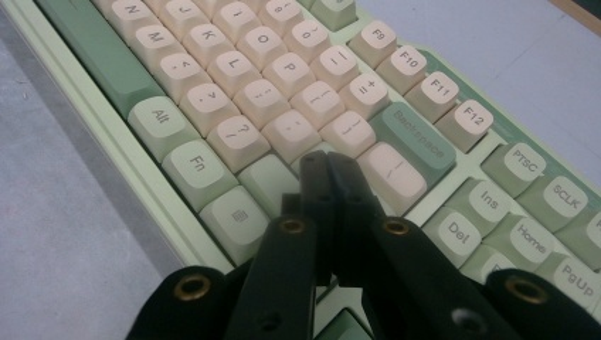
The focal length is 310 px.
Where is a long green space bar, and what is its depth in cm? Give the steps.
Pixel: (128, 84)
Edges: (80, 62), (116, 34)
Apparent size = √((116 − 80)² + (62 − 34)²) = 46 px
Physical size ≈ 1.8 cm
Depth = focal length × physical size / apparent size = 310 × 1.8 / 46 = 12.1 cm
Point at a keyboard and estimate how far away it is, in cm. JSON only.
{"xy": [213, 87], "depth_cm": 12.0}
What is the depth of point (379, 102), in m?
0.13
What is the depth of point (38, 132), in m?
0.13
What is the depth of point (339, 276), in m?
0.08
